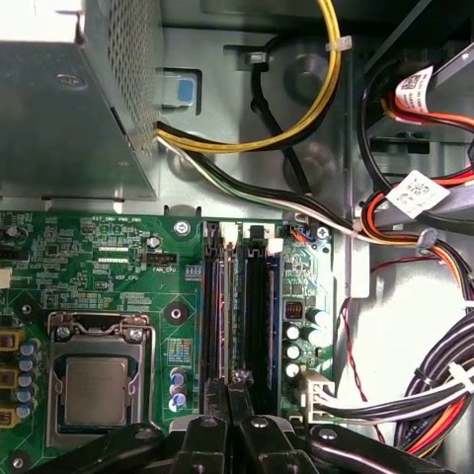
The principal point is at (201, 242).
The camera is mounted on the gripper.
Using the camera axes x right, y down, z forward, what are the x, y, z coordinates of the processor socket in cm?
(-5.1, 6.7, 18.9)

